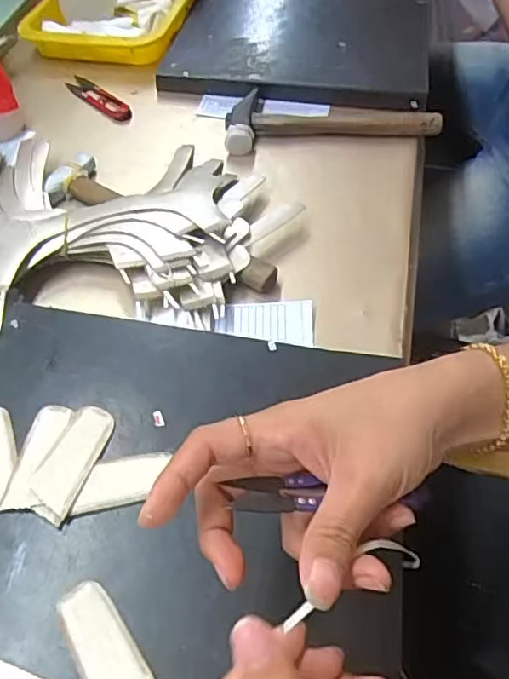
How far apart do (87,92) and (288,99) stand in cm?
23.7

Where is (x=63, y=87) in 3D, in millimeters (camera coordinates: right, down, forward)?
(-230, -305, 667)

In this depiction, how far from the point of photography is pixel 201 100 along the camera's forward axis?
2.105ft

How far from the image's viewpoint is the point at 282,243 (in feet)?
1.717

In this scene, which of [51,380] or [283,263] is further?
[283,263]

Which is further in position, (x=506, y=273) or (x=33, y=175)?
(x=506, y=273)

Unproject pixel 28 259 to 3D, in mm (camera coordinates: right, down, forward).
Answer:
(-190, -67, 476)

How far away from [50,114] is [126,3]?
9.00 inches

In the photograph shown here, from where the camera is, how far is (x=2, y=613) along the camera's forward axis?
0.340 metres

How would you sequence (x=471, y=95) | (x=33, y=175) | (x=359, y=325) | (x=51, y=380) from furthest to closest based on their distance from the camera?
(x=471, y=95) → (x=33, y=175) → (x=359, y=325) → (x=51, y=380)

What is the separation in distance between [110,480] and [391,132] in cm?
44.1

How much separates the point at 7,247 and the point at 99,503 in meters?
0.239

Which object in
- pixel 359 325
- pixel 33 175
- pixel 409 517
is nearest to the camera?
pixel 409 517

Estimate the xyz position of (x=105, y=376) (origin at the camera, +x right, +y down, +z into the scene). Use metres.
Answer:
(-0.110, 0.026, 0.428)

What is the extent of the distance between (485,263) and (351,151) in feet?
0.743

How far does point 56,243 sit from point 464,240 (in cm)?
46.8

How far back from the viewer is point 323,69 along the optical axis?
629 millimetres

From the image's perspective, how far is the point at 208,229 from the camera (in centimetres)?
47.2

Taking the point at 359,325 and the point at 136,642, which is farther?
the point at 359,325

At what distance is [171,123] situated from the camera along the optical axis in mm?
624

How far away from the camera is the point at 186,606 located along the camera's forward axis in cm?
34.1

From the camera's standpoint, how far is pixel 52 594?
347mm

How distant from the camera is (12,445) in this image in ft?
1.284
